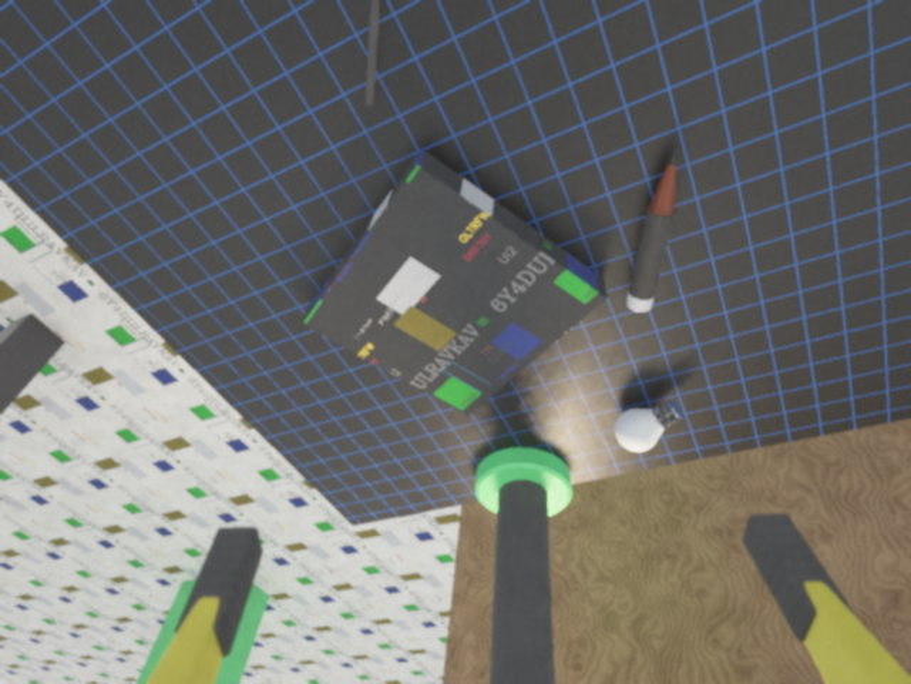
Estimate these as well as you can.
Find which of the marker and the bulb is closer to the robot's fingertips.
The marker.
How would the gripper need to translate, in its own coordinates, for its tips to touch the spot at pixel column 367, row 138?
5.7cm left, 1.8cm up, 29.7cm forward.
Tell me how much farther the gripper must advance to line up with the box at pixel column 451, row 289.
About 28.7cm.
Is the spot at pixel column 402, row 317 beyond where the jaws end up after a 55cm advance along their pointing direction?
No.
What's the fingertip-to-target distance if the target is the spot at pixel column 908, row 258?
About 39.7cm.
